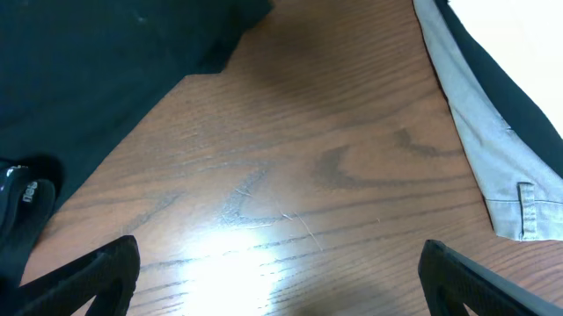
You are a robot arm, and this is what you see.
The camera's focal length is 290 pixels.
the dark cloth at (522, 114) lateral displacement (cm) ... right: 20
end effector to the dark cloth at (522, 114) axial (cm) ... 15
